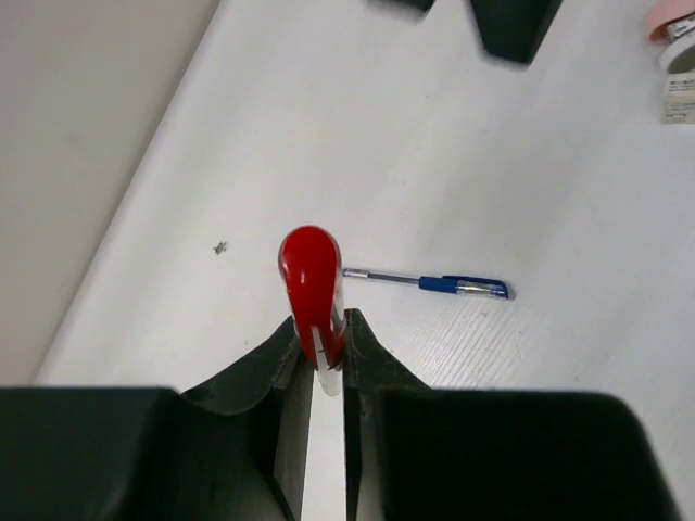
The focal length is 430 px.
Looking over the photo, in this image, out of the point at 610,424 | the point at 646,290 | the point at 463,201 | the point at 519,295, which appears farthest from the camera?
the point at 463,201

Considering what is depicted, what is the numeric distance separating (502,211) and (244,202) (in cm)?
27.9

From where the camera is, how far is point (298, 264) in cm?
8.3

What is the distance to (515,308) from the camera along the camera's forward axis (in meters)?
0.281

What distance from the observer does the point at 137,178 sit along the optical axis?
62.2cm

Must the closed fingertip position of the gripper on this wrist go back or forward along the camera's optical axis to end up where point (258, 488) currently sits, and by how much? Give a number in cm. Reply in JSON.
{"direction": "back", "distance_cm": 8.3}

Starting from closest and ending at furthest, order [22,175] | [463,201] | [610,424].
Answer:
[610,424], [463,201], [22,175]

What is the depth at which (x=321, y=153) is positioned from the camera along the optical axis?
1.358 ft

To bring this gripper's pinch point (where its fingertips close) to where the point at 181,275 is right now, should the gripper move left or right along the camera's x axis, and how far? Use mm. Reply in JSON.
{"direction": "left", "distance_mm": 188}

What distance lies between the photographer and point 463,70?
34.1cm

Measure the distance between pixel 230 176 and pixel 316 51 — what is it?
16.6 centimetres

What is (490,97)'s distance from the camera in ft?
1.058

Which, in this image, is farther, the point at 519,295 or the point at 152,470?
the point at 519,295

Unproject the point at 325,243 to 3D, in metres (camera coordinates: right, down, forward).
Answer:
(-0.003, -0.005, 0.083)

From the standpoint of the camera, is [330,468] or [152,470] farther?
[330,468]

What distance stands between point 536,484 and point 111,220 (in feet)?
2.368

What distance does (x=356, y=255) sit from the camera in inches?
14.39

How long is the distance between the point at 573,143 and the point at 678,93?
0.058m

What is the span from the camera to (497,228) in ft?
0.980

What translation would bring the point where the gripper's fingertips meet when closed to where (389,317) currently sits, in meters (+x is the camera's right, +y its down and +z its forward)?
(0.042, 0.022, 0.185)

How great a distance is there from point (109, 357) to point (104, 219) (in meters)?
0.211

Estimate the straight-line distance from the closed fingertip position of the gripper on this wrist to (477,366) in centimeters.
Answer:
17.6

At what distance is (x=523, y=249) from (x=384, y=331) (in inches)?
4.71

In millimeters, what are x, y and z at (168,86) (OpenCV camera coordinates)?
(-253, -263, 612)

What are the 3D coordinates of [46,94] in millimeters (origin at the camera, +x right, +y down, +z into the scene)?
(-369, -214, 521)

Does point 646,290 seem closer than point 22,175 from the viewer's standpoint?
Yes

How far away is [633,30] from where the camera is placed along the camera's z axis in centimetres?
27.3
